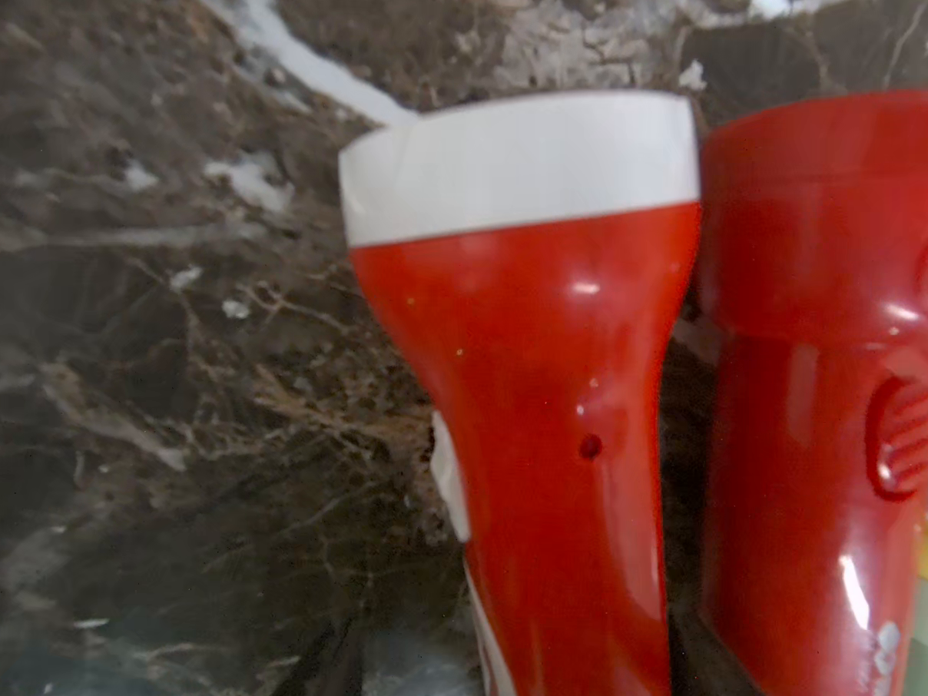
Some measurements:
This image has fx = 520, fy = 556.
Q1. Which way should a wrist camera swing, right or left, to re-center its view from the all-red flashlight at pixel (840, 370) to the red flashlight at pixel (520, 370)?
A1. Left.

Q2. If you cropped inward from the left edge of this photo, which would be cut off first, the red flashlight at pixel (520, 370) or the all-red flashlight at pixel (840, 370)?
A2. The red flashlight.

